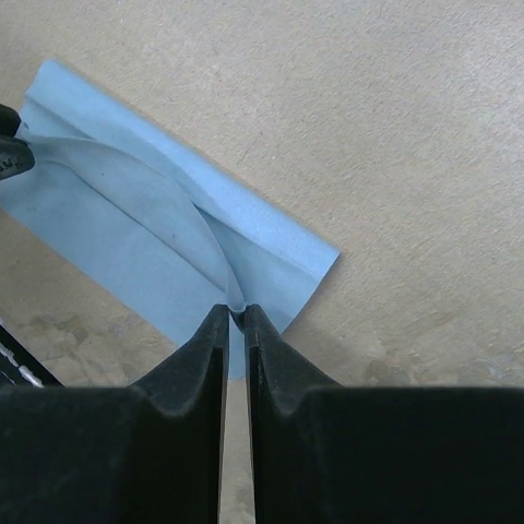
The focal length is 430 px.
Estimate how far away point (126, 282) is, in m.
0.180
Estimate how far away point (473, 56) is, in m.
0.141
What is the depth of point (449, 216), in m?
0.149
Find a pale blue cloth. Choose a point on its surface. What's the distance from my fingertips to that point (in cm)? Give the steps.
Where the fingertips would meet: pixel (236, 313), depth ≈ 15.0 cm
Pale blue cloth: pixel (168, 234), depth ≈ 17.0 cm
Ahead = object depth - fingertip depth = 17.0 - 15.0 = 2.0 cm
Right of the fingertips ≈ -2.7 cm
Down from the fingertips ≈ -2.9 cm
Total distance = √(ahead² + right² + down²) = √(2.0² + (-2.7)² + (-2.9)²) = 4.4 cm
